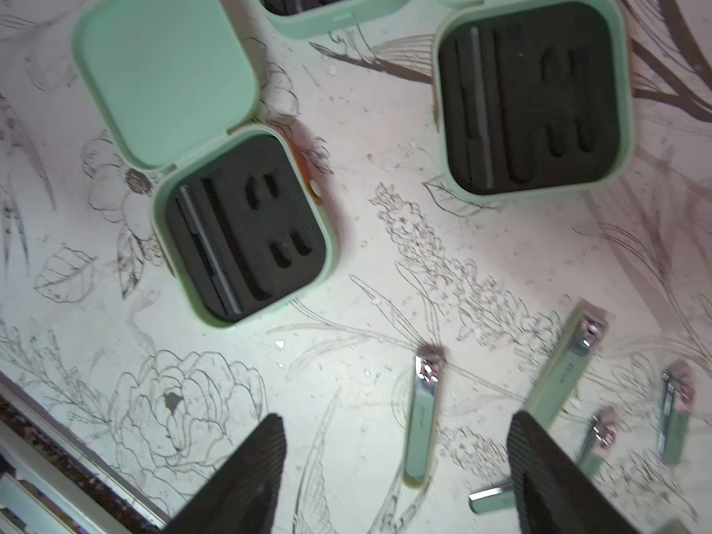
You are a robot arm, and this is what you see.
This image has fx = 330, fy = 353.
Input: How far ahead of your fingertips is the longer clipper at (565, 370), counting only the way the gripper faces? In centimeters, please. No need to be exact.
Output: approximately 8 cm
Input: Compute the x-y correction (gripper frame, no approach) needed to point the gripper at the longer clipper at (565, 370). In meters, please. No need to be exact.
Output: 0.10 m to the right, 0.06 m down
